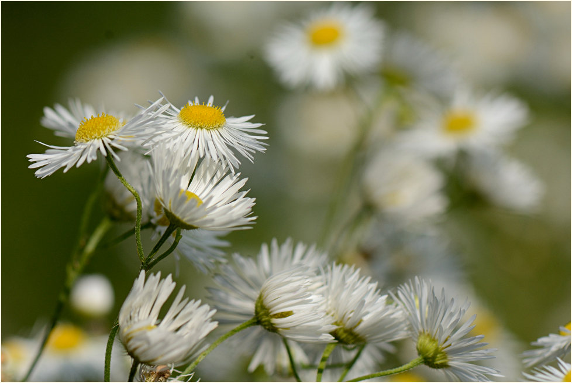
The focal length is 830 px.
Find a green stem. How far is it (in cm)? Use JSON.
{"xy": [137, 199], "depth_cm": 10.9}
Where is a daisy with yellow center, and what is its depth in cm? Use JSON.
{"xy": [91, 135], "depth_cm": 11.8}
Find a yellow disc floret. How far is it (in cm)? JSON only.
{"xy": [202, 116], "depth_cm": 12.1}
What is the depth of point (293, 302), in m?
0.115
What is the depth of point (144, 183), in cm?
12.5
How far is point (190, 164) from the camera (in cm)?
11.5
